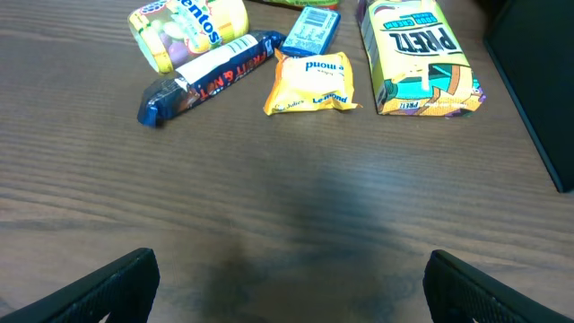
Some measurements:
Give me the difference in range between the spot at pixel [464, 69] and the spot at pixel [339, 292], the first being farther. Approx. 2.5 inches.
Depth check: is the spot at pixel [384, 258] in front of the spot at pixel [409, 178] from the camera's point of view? Yes.
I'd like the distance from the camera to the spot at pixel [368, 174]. Approx. 8.6 inches.
